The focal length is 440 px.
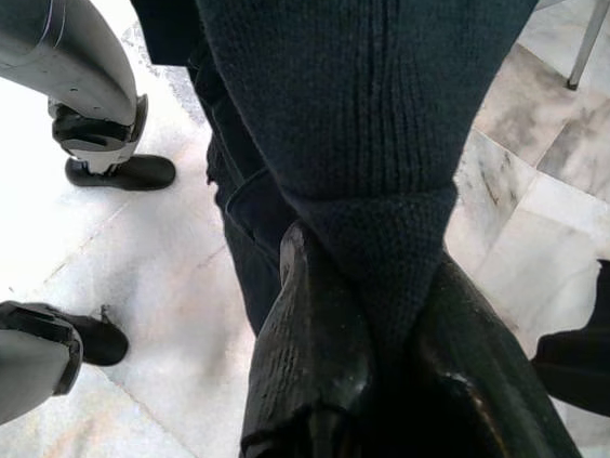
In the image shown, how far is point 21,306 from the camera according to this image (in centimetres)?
41.3

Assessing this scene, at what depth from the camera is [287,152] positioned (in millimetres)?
66

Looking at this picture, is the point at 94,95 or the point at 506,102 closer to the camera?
the point at 94,95

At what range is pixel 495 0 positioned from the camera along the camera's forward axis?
2.56 inches

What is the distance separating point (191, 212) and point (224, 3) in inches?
29.50

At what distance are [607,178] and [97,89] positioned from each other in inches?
45.59

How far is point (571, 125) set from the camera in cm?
106.7

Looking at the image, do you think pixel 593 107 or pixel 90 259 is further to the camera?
pixel 593 107

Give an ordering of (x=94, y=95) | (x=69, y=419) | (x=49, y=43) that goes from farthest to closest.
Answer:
1. (x=69, y=419)
2. (x=94, y=95)
3. (x=49, y=43)

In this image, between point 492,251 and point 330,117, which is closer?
point 330,117

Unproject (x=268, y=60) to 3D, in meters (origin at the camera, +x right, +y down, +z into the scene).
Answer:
(-0.005, -0.025, 0.063)

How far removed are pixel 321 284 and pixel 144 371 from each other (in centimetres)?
74.7

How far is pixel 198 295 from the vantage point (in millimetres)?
768

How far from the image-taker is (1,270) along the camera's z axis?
0.686 m

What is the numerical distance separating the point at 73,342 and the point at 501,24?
0.473 m

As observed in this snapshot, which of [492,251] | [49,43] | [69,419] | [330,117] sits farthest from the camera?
[492,251]

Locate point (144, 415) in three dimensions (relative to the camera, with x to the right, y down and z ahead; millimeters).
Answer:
(-262, 303, 715)

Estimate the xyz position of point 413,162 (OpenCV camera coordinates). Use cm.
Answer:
(1.5, -0.9, 6.0)

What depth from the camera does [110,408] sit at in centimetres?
69.8

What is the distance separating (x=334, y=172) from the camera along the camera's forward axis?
62 millimetres

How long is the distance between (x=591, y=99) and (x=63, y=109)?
3.913 feet

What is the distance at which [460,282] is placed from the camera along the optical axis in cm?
6.2

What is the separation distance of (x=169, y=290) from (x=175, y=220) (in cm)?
12.4
